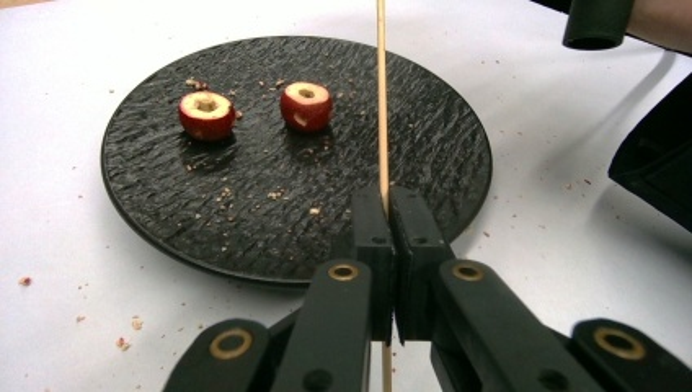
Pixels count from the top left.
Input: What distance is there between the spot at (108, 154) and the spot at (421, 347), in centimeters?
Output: I'd say 16.8 cm.
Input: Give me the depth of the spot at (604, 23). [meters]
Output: The depth is 0.154 m.
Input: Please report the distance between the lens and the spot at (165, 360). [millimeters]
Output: I'd estimate 133 mm.
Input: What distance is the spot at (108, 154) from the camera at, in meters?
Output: Depth: 0.170 m.
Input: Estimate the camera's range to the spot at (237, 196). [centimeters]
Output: I'd say 17.4 cm.
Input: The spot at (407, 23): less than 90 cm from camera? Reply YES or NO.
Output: YES
